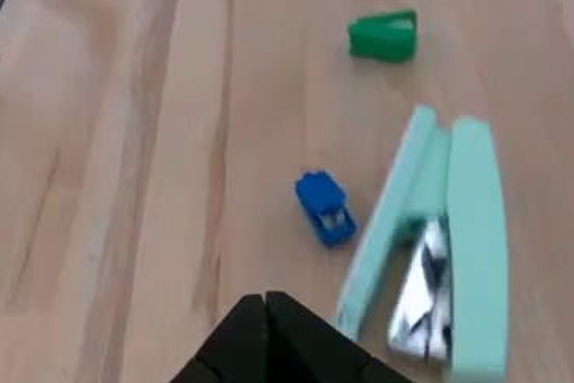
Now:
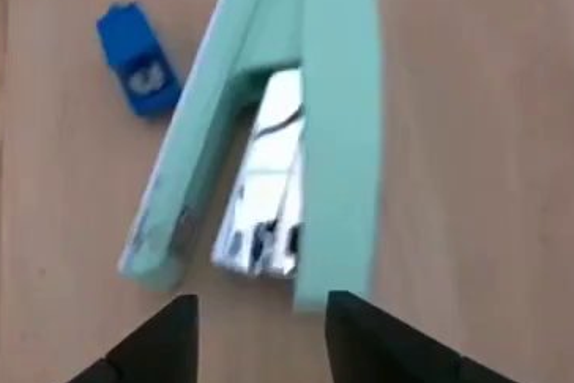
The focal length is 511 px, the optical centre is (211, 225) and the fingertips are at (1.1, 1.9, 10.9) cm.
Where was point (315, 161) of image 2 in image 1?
[460, 282]
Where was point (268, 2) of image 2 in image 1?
[423, 174]
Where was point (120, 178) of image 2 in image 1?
[309, 288]
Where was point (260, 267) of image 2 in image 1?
[422, 351]
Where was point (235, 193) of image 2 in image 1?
[401, 299]
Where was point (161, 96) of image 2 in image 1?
[343, 233]
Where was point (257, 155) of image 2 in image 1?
[416, 275]
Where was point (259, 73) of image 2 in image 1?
[415, 220]
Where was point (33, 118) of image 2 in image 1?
[244, 244]
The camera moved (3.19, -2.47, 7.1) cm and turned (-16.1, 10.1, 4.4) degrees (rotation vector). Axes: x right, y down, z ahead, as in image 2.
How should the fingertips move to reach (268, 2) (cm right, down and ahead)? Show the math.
Same point in image 1: (423, 174)
Lens distortion: small
Corrected for the turn = (423, 174) rotated by (16.1, -10.1, -4.4) degrees = (324, 14)
Disparity in x = 324 - 268 = 56 px
Pixels from centre = 324 - 211 = 113 px
Depth = (focal length · move right - pixels from centre · move ahead) / disparity = (511 · 3.19 - 113 · 7.1) / 56 = (1630.09 - 802.3) / 56 = 827.79 / 56 = 14.8 cm
Right of the camera = (x - centre x) · depth / focal length = (268 - 211) · 14.8 / 511 = 1.7 cm
Down from the camera = (y - centre y) · depth / focal length = (2 - 225) · 14.8 / 511 = -6.5 cm
Offset = (right, down, depth) - fingertips = (1.7, -6.5, 14.8) - (1.1, 1.9, 10.9) = (0.6, -8.4, 3.9) cm
Between the fingers? no
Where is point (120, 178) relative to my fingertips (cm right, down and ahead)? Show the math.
Same point in image 1: (309, 288)
Lens distortion: small
Corrected for the turn = (309, 288) rotated by (16.1, -10.1, -4.4) degrees = (217, 139)
Disparity in x = 217 - 120 = 97 px
Pixels from centre = 217 - 211 = 6 px
Depth = (focal length · move right - pixels from centre · move ahead) / disparity = (511 · 3.19 - 6 · 7.1) / 97 = (1630.09 - 42.6) / 97 = 1587.49 / 97 = 16.4 cm
Right of the camera = (x - centre x) · depth / focal length = (120 - 211) · 16.4 / 511 = -2.9 cm
Down from the camera = (y - centre y) · depth / focal length = (178 - 225) · 16.4 / 511 = -1.5 cm
Offset = (right, down, depth) - fingertips = (-2.9, -1.5, 16.4) - (1.1, 1.9, 10.9) = (-4.0, -3.4, 5.5) cm
Between the fingers? no
